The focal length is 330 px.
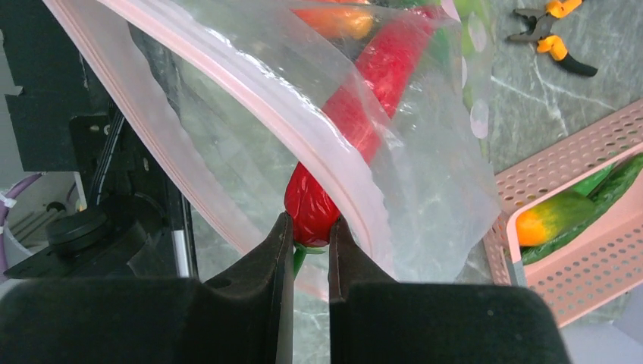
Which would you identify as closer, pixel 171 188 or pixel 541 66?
pixel 171 188

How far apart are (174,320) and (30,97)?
1.117 feet

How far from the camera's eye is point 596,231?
0.489 meters

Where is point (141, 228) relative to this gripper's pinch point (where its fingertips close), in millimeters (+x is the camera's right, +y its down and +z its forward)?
(-122, 14, 75)

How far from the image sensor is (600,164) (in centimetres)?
34.0

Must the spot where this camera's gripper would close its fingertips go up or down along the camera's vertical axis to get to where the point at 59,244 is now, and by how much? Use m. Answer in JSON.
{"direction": "down", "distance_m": 0.020}

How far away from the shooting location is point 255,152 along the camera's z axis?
0.333 m

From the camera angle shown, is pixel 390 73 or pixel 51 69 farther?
pixel 51 69

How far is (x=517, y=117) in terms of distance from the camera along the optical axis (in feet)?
1.286

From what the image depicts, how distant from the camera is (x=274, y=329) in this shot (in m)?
0.070

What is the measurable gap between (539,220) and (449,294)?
416 mm

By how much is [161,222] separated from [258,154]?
0.113 meters

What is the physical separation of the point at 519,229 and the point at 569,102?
172 millimetres

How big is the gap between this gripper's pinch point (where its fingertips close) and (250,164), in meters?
0.204

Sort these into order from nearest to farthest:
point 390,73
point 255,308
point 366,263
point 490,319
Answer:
point 490,319, point 255,308, point 366,263, point 390,73

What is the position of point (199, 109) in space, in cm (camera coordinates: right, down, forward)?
(-12.0, -6.6, 30.8)

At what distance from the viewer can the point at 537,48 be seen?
361mm

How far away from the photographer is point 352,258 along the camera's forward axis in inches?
3.61

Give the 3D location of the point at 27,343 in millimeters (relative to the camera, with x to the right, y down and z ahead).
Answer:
(-28, 15, 30)

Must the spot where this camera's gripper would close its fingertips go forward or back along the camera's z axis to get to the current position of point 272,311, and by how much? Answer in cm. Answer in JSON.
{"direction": "back", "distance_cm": 8.0}

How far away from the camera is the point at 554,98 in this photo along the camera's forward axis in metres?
0.395

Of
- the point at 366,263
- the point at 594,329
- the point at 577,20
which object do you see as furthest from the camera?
the point at 594,329

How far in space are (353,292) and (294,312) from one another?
0.409 meters

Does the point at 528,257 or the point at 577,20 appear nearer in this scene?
the point at 577,20

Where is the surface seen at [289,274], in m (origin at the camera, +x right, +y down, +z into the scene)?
(-0.011, 0.027, 0.094)

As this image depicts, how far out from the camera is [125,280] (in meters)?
0.034
